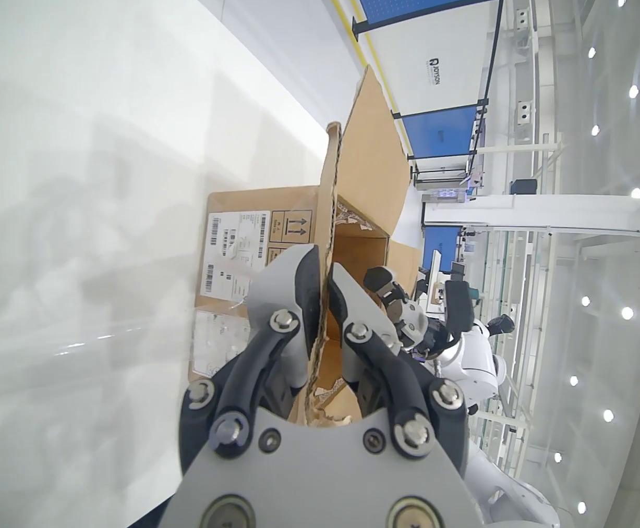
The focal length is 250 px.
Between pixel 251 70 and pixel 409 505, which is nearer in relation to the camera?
pixel 409 505

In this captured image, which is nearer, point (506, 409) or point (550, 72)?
point (550, 72)

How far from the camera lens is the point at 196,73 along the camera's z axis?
0.279 m

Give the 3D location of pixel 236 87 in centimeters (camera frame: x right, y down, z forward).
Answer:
(-11.4, -24.0, 33.0)

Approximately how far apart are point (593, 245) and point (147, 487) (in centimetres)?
742.3

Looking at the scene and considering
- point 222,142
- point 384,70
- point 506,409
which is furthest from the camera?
point 506,409

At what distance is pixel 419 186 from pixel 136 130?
5.836m

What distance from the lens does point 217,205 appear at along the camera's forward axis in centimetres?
28.5

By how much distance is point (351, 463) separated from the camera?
2.13 inches

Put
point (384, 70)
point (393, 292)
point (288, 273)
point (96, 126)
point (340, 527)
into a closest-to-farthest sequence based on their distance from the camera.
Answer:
point (340, 527), point (288, 273), point (96, 126), point (393, 292), point (384, 70)

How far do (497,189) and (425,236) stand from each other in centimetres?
181.4

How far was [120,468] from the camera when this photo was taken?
0.238 metres

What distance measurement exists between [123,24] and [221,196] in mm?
176

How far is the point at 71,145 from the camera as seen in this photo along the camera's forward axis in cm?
19.2

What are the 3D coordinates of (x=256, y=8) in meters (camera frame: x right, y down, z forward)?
(-0.301, -1.204, 1.104)

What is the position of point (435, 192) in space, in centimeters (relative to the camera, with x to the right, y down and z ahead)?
(256.8, -160.0, 548.0)

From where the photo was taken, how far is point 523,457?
503.7cm

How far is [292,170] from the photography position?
0.462 m

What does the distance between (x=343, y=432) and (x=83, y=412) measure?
28.2 centimetres

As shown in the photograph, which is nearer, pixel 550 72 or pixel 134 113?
pixel 134 113

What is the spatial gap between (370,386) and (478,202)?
20.523 ft

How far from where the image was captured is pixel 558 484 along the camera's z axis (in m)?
4.638

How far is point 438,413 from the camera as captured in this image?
0.064 m
